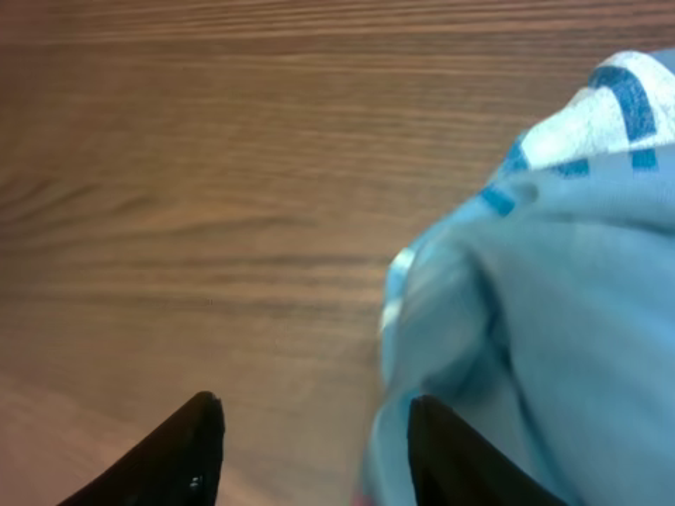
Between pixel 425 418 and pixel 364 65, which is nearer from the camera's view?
pixel 425 418

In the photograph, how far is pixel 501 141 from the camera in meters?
0.195

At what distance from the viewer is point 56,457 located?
23.6cm

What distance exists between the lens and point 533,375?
125mm

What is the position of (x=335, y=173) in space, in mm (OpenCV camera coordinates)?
(-1, -37, 215)

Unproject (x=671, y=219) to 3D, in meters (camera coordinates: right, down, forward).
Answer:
(0.088, -0.009, 0.125)

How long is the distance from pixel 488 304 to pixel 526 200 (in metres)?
0.033

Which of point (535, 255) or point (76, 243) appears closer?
point (535, 255)

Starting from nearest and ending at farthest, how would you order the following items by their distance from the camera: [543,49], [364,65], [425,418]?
1. [425,418]
2. [543,49]
3. [364,65]

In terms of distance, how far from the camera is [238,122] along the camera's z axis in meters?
0.236

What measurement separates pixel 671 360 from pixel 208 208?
0.641 ft

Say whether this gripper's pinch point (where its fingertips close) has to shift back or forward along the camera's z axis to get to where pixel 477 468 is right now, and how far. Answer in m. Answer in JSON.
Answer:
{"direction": "back", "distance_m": 0.032}

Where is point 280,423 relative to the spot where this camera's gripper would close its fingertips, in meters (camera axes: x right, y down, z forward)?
(-0.020, 0.042, 0.108)

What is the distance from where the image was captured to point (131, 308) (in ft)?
0.777

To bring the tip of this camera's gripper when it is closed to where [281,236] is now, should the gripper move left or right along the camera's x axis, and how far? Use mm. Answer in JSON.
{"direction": "left", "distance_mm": 22}

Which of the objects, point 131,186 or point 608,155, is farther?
point 131,186

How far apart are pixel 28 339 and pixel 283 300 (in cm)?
16.3

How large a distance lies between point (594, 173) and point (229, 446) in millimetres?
182

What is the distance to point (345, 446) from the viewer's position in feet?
0.634

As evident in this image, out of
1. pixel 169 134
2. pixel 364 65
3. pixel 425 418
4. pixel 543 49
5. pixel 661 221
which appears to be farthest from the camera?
pixel 169 134

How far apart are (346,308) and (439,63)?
11.8cm

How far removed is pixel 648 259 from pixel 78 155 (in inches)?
11.25

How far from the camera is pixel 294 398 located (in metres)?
0.203

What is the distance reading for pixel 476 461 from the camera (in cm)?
6.5

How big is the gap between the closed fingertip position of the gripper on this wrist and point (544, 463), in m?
0.070

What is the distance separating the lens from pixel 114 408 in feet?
0.756

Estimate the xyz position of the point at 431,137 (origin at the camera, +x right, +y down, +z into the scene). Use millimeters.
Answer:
(41, -51, 204)
